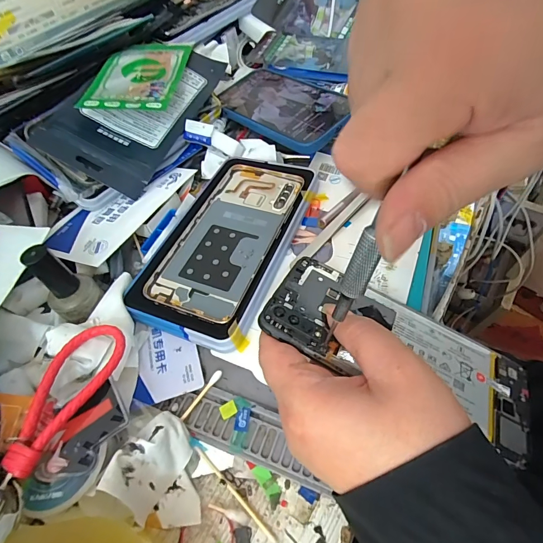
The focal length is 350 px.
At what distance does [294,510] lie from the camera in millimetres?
199

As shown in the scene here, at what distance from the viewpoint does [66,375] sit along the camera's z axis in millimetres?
228

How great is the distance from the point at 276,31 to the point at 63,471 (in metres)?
0.514

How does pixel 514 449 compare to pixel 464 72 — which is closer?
pixel 464 72

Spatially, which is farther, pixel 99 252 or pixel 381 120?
pixel 99 252

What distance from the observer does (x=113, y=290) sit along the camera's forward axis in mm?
261

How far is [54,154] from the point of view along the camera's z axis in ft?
1.000

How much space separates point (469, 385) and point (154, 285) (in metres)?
0.222

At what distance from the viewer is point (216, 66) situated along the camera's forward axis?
15.76 inches

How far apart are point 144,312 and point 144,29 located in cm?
33.3

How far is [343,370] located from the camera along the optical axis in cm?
19.5

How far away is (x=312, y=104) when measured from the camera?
14.20 inches

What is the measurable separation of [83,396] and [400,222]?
189 millimetres

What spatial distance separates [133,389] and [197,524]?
0.087 m

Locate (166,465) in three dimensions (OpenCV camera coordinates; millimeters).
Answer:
(-59, 110, 200)

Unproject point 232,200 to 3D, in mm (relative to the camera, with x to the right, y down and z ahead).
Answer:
(-36, -65, 323)

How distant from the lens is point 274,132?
35.0 centimetres

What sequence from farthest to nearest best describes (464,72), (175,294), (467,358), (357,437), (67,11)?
(67,11), (175,294), (467,358), (357,437), (464,72)

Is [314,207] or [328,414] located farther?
[314,207]

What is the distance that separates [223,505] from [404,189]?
19.5cm

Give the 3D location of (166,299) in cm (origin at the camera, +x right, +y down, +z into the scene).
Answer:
(-7.8, 2.1, 26.5)

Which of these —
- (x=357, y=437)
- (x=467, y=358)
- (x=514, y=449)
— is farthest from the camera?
(x=467, y=358)

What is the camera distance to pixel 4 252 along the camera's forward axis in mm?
235
